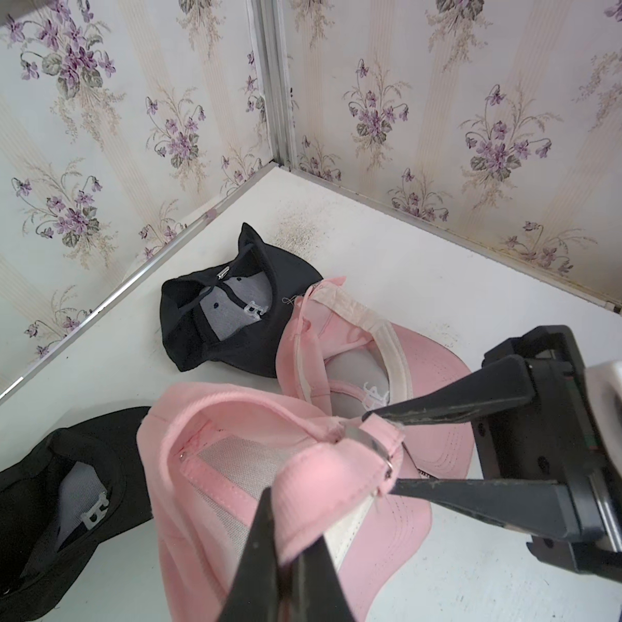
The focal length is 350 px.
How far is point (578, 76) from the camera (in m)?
0.418
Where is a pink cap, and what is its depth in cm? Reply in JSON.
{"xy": [353, 364], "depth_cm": 46.5}
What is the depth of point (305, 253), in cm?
60.6
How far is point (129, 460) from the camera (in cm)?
41.7
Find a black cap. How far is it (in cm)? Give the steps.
Location: (226, 312)
Opposite edges: (205, 360), (261, 240)
Apparent span = sqrt((261 - 205)^2 + (360 - 240)^2) = 132 px
Physical span: about 18.0 cm
Distance = focal length * physical span / apparent span = 350 * 18.0 / 132 = 47.7 cm
